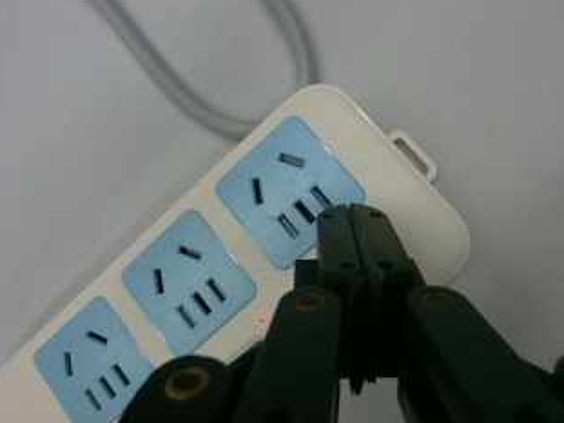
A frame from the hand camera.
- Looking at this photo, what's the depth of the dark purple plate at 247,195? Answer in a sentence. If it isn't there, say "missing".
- missing
- Could you estimate how far pixel 106,360 is from the camera? Answer in a sentence.
- Pixel 106,360 sits about 5.1 inches away.
- What distance is pixel 169,300 from the camera at? Tell me briefly.
- 4.9 inches, roughly.
